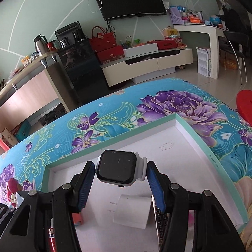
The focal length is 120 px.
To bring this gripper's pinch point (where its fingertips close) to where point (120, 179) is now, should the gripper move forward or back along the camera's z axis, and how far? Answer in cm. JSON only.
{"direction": "back", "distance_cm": 3.0}

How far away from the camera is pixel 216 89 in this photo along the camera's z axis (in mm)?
1007

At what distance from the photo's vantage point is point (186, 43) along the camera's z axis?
4.572ft

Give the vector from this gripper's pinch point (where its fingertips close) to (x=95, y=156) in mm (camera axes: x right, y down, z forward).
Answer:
(-53, 14, 91)

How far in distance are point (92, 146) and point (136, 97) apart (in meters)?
0.19

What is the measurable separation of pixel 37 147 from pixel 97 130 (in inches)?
8.32

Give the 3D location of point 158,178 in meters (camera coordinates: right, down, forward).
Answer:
(0.026, 0.040, 0.084)

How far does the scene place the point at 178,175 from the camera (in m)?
0.15

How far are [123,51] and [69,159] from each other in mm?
1381

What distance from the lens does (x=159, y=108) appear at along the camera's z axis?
0.28 metres

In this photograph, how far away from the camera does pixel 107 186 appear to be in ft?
0.56

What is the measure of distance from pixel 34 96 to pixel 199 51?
213.5cm

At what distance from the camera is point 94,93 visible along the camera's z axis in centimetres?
120.9

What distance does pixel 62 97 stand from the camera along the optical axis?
881mm

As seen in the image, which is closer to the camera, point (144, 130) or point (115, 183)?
point (115, 183)

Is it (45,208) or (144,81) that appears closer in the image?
(45,208)

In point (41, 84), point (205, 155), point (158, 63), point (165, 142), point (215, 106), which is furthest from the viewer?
point (158, 63)

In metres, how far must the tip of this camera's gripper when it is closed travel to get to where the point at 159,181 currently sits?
0.06

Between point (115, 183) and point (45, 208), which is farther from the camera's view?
point (115, 183)

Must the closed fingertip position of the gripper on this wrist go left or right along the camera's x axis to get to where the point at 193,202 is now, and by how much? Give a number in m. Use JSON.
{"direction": "right", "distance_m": 0.054}

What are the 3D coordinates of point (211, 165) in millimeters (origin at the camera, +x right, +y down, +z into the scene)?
(129, 55, 136)

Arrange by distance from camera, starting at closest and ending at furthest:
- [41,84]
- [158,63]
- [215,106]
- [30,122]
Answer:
1. [215,106]
2. [41,84]
3. [158,63]
4. [30,122]

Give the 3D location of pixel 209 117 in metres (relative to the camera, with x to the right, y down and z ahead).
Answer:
(0.181, -0.021, 0.212)

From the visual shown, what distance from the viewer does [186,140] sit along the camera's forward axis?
0.637 feet

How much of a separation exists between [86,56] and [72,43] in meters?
0.25

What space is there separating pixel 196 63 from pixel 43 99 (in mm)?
2265

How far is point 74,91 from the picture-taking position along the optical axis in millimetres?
1393
